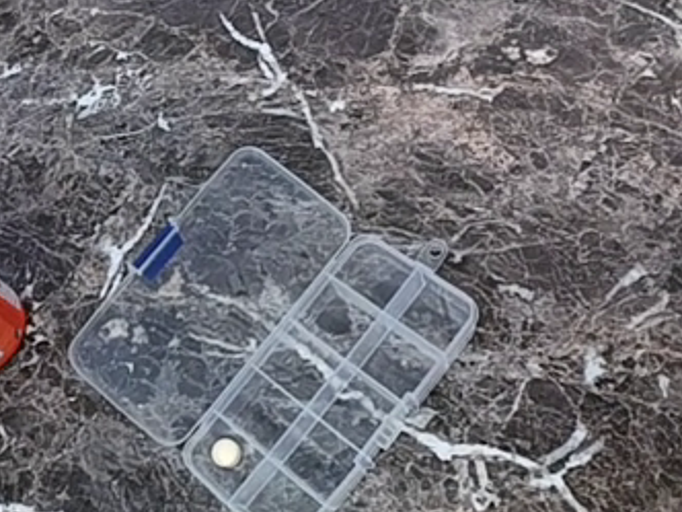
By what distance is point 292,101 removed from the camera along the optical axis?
0.370m

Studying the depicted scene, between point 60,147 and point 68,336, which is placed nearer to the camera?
point 68,336

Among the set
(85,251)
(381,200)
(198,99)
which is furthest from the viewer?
(198,99)

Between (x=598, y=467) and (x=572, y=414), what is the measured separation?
0.96 inches

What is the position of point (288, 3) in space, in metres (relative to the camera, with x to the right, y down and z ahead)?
(-0.029, -0.152, 0.405)

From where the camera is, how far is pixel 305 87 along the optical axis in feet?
1.224

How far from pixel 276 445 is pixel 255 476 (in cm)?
2.0

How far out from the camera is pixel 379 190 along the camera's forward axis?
335mm

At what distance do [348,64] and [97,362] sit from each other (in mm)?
204

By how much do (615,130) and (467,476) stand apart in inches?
6.92

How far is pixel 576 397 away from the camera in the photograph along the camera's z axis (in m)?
0.273

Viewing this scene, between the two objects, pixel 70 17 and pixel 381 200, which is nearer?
pixel 381 200

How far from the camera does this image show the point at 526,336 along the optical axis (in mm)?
289

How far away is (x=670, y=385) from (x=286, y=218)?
0.629 feet

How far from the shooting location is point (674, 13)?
341mm

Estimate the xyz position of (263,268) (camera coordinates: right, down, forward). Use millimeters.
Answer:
(-36, 6, 330)

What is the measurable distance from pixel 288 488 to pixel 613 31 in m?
0.279

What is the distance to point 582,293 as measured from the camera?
0.953ft

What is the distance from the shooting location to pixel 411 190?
331 mm

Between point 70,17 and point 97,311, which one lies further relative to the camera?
point 70,17

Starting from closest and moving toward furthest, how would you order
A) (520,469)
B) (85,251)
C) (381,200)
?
(520,469), (381,200), (85,251)

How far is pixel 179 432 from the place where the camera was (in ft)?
0.999

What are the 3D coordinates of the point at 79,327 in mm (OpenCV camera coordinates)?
(-134, 36, 341)
